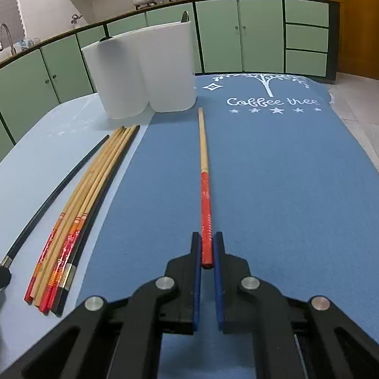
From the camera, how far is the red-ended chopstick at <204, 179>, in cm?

18.7

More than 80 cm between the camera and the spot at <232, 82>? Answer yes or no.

no

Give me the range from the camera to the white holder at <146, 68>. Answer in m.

0.264

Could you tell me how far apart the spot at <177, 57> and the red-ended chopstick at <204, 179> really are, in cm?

17.1

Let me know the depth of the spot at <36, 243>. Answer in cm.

17.4

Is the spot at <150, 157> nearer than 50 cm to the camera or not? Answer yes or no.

yes

